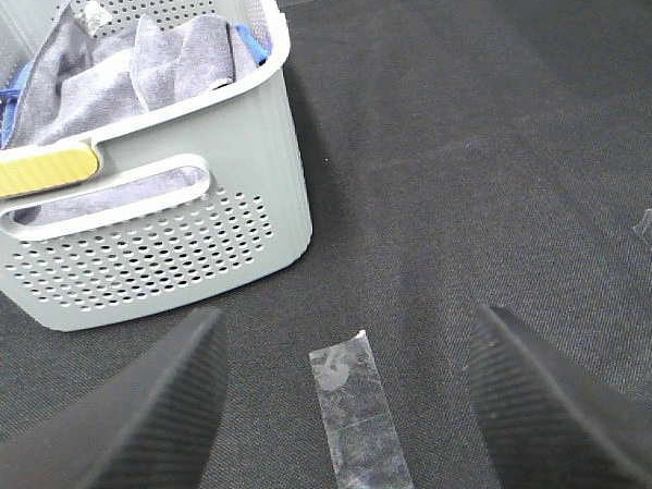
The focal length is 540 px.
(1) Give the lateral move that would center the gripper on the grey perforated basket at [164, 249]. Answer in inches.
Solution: 4.8 inches to the left
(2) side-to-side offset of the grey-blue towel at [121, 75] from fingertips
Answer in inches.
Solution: 7.6 inches to the left
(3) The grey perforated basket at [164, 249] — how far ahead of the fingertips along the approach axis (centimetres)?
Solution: roughly 23.7 centimetres
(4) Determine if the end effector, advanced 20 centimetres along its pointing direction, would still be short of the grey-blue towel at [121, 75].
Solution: yes
